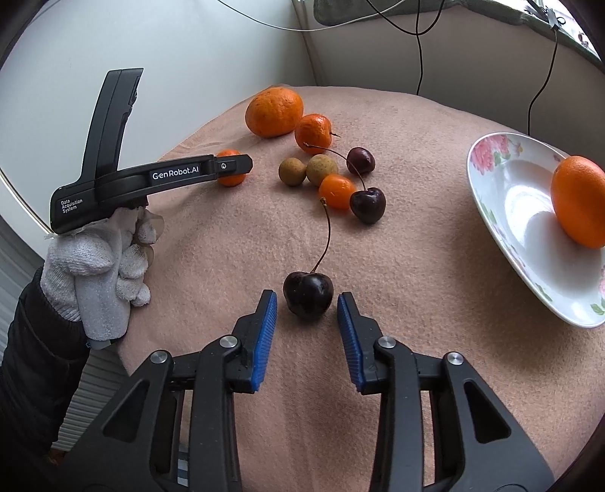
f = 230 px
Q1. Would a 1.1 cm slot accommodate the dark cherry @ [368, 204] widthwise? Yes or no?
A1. no

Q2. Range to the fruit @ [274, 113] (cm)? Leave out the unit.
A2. 23.1

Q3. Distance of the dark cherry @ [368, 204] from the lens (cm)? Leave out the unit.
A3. 14.6

